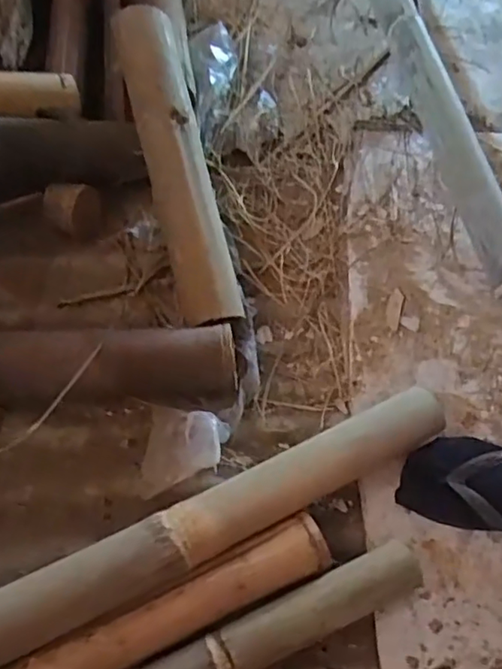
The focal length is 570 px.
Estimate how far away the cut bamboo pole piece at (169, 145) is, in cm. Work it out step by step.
Edge pixels: (133, 4), (215, 321)
Real size ≈ 40.0 cm
Apparent size = √((215 − 133)² + (321 − 4)²) = 327 px
Distance from the camera = focal length × real size ÷ apparent size = 570 × 40.0 ÷ 327 = 69.7 cm
